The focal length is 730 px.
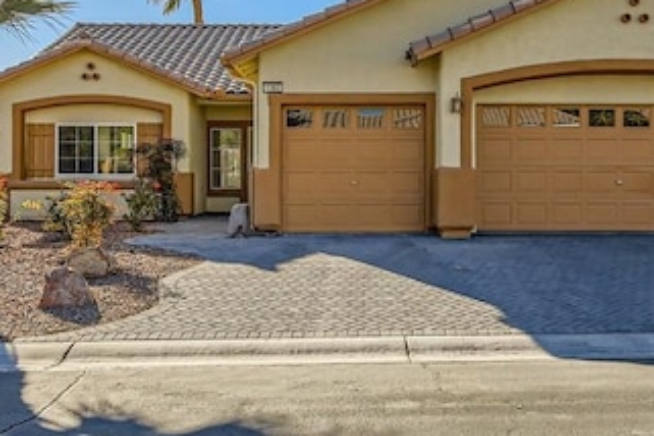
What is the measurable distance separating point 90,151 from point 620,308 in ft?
46.7

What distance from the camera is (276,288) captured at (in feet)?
32.0

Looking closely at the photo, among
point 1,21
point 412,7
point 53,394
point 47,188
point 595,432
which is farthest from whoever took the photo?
point 47,188

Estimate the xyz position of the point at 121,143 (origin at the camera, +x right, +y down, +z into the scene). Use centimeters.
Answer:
(-515, -190, 1875)

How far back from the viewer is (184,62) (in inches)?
821

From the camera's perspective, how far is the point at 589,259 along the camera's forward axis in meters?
11.3

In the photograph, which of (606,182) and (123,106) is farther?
(123,106)

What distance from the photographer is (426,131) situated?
14181 millimetres

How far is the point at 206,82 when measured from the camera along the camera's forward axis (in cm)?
1931

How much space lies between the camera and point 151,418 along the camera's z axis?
5.54 m

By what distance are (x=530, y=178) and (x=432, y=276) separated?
4.61 metres

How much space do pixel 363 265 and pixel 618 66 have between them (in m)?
6.27

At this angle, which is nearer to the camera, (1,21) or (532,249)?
(1,21)

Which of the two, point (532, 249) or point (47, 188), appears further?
point (47, 188)

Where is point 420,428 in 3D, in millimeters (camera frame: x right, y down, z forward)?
(657, 1451, 5156)

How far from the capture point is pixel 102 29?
2354 centimetres

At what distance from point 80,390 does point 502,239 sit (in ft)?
28.8

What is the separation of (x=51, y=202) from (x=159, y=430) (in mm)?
11605

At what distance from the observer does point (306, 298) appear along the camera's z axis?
363 inches

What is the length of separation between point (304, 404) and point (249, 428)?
2.04 feet

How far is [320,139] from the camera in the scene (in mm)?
14452

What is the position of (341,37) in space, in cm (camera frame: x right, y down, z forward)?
(29, -358, 1430)

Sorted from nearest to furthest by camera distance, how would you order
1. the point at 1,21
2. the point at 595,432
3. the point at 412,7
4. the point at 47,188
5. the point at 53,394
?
the point at 595,432 < the point at 53,394 < the point at 1,21 < the point at 412,7 < the point at 47,188
